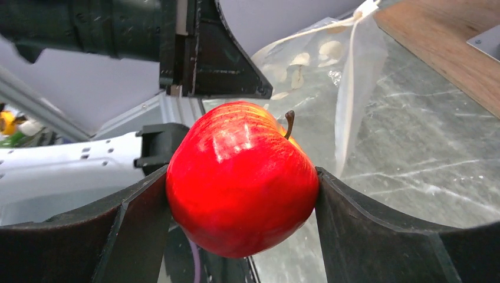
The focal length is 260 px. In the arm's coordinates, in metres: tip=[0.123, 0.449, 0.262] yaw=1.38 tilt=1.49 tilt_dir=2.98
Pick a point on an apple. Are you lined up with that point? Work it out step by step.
Apple: at (243, 182)
Where the gripper would land if it went straight down: (244, 172)
Error right in the image ≈ 0.014 m
Error up in the image ≈ -0.025 m
Image right, in the arm's axes = (cos(yaw), sin(yaw)) = (cos(1.38), sin(1.38)) = (0.190, 0.982)
Image up, in the arm's axes = (-sin(yaw), cos(yaw)) = (-0.982, 0.190)
Move = error right × image right + error up × image up = 0.014 × (0.190, 0.982) + (-0.025) × (-0.982, 0.190) = (0.027, 0.009) m
Goal = tip + move = (0.123, 0.449) + (0.027, 0.009) = (0.150, 0.458) m
Length of the move = √(0.027² + 0.009²) = 0.028 m
Lined up (within 0.02 m)? 0.028 ≥ 0.02, so no
